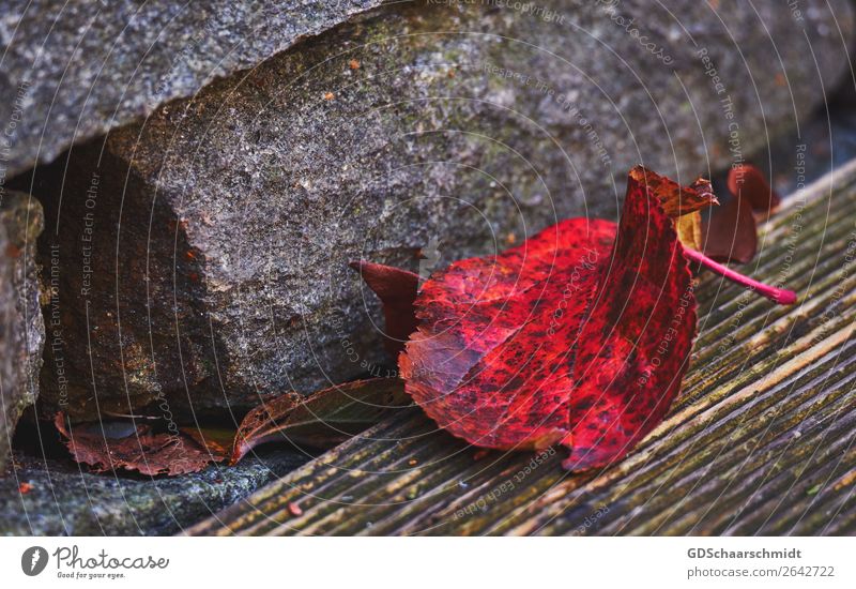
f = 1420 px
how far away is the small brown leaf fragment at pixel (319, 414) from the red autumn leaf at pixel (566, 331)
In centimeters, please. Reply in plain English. They're about 5.2 cm apart.
